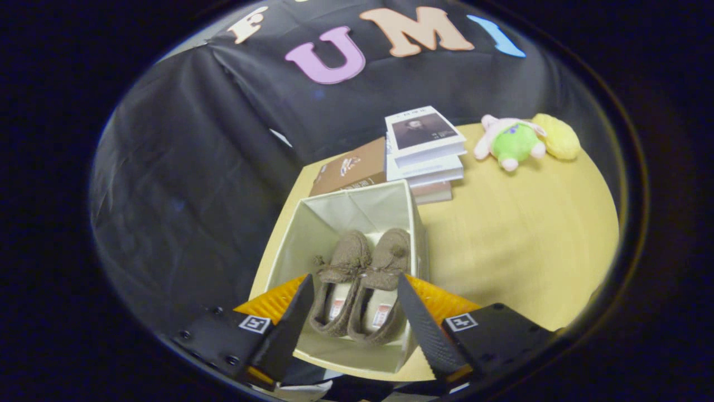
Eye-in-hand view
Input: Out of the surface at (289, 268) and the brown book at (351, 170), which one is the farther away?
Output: The brown book at (351, 170)
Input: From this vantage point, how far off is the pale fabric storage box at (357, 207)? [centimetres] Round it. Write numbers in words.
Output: Thirty-one centimetres
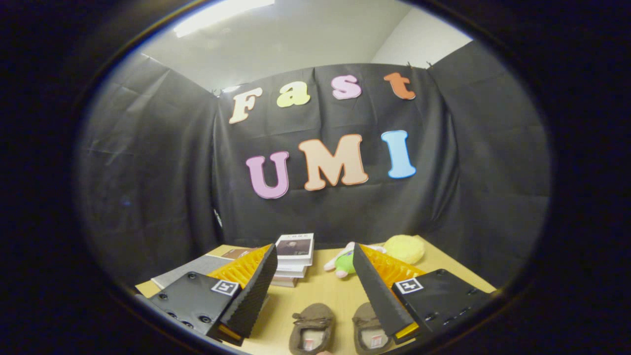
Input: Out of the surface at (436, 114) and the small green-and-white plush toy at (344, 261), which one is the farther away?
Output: The surface at (436, 114)
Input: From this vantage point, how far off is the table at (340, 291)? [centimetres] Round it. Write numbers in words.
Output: Forty-one centimetres
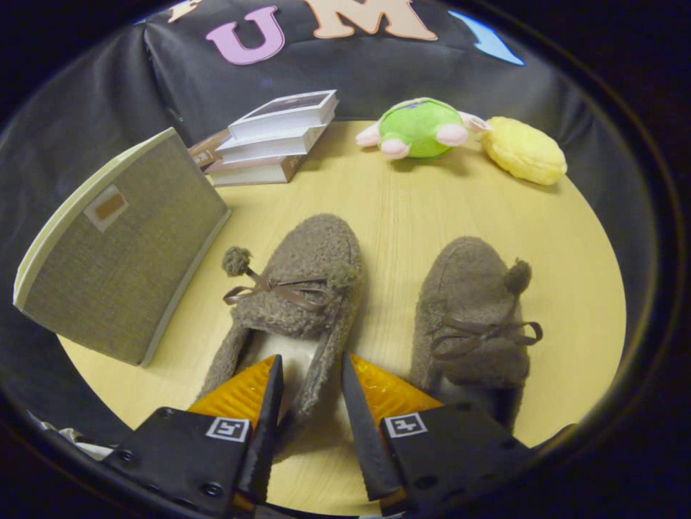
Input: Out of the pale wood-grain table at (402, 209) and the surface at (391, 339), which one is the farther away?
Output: The pale wood-grain table at (402, 209)
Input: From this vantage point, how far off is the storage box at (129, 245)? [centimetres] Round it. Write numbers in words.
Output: Sixteen centimetres
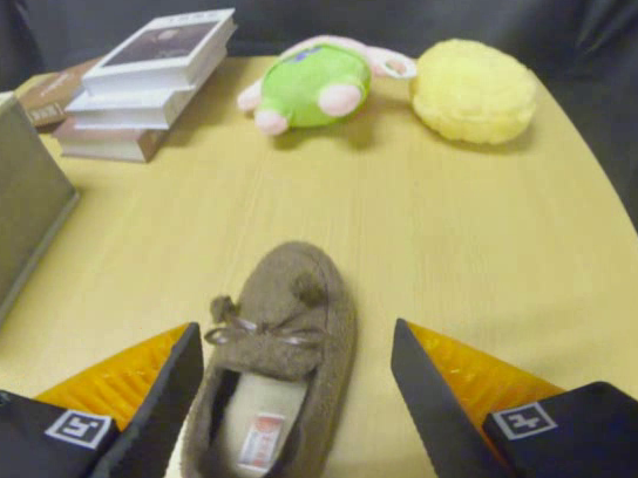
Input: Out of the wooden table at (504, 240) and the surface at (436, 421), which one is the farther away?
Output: The wooden table at (504, 240)
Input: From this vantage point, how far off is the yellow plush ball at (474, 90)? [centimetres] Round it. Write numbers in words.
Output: Thirty-eight centimetres
